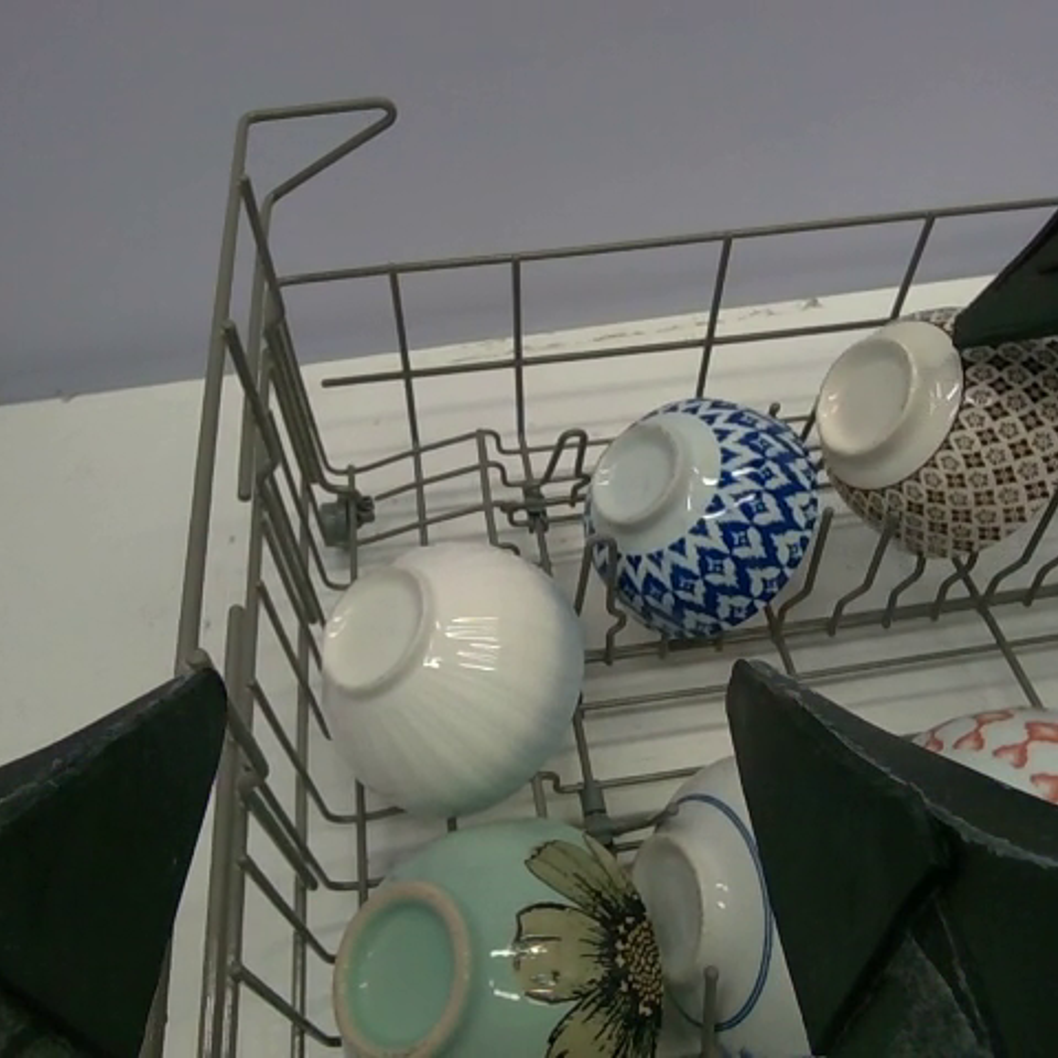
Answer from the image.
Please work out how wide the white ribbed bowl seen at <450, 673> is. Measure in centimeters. 8.7
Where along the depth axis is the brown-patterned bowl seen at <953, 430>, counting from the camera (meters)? 0.304
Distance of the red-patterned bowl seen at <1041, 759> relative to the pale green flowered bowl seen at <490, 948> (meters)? 0.194
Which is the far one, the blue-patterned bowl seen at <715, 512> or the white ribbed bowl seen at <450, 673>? blue-patterned bowl
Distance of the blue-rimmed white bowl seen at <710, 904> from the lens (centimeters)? 25.8
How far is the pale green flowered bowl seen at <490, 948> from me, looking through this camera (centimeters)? 23.3
